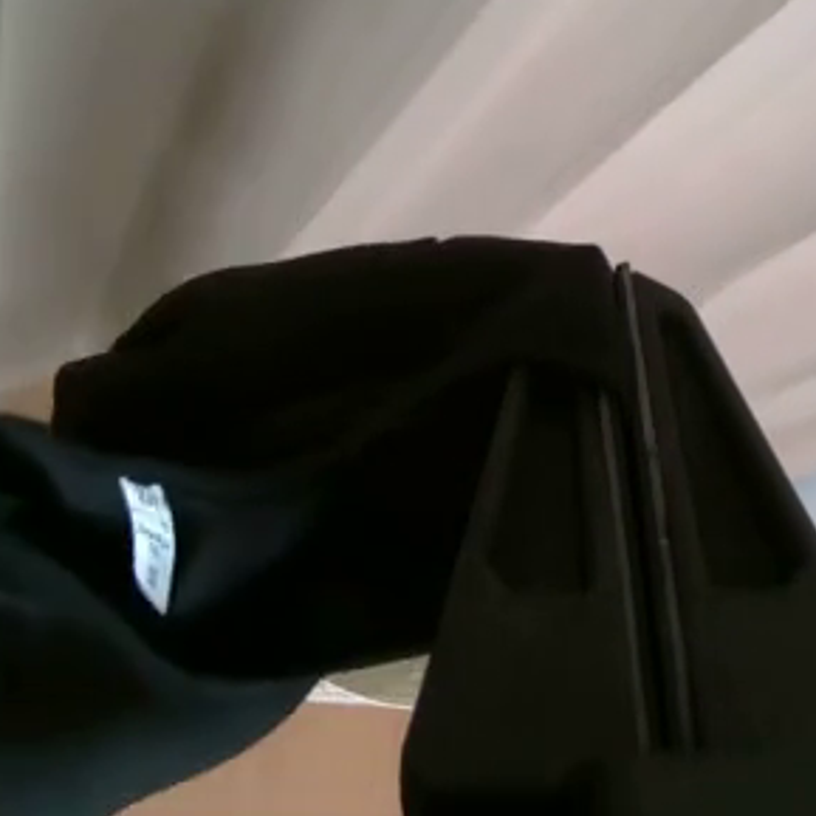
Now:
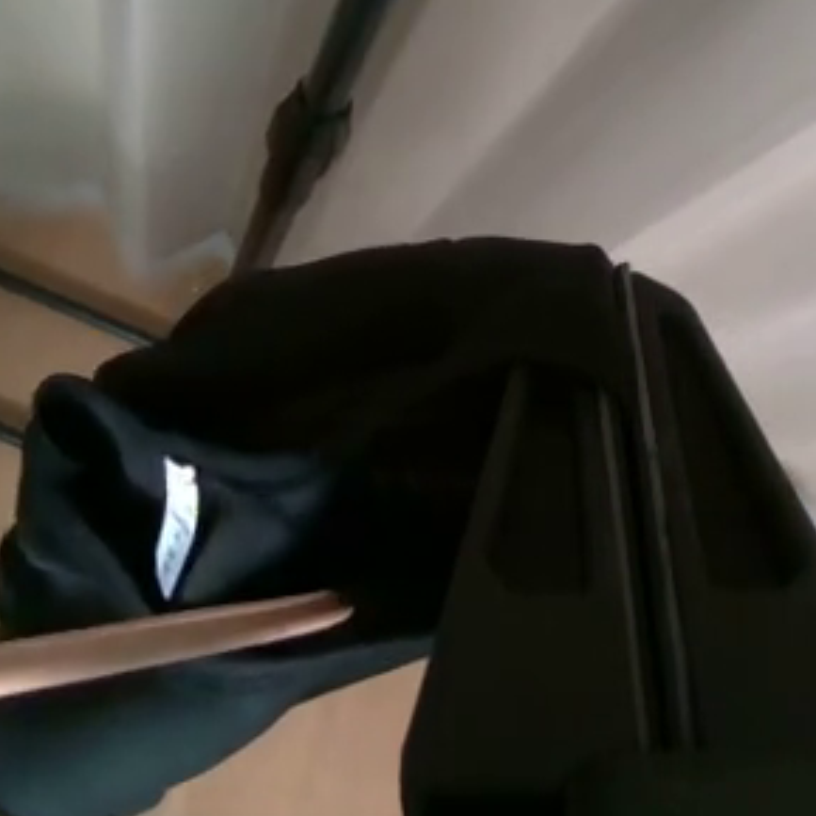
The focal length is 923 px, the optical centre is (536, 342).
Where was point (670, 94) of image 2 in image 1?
[291, 86]
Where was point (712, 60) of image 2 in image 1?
[316, 47]
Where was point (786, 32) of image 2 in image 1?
[368, 9]
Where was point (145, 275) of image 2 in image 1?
out of view
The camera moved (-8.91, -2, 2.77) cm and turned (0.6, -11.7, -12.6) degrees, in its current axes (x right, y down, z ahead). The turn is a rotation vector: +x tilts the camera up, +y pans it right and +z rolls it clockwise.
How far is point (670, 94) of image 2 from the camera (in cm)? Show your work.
In image 1: (291, 86)
Lens distortion: small
Without the rotation = (291, 86) rotated by (-0.6, 11.7, 12.6) degrees = (542, 77)
Disparity in x = 542 - 670 = -128 px
Pixels from centre = 542 - 536 = 6 px
Depth = (focal length × move right - pixels from centre × move ahead) / disparity = (923 × (-8.91) - 6 × 2.77) / (-128) = (-8223.93 - 16.62) / (-128) = -8240.55 / (-128) = 64.4 cm
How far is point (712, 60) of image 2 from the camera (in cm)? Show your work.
In image 1: (316, 47)
Lens distortion: small
Without the rotation = (316, 47) rotated by (-0.6, 11.7, 12.6) degrees = (574, 44)
Disparity in x = 574 - 712 = -138 px
Pixels from centre = 574 - 536 = 38 px
Depth = (focal length × move right - pixels from centre × move ahead) / disparity = (923 × (-8.91) - 38 × 2.77) / (-138) = (-8223.93 - 105.26) / (-138) = -8329.19 / (-138) = 60.4 cm
